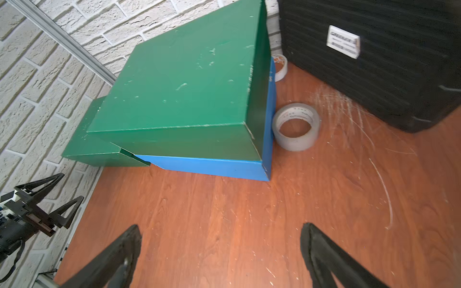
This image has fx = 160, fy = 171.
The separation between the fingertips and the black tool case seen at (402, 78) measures 34cm.
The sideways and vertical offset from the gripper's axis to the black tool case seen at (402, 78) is 27cm right and 6cm up.
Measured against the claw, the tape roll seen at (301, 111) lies right.
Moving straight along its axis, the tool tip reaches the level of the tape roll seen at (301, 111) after 31cm.
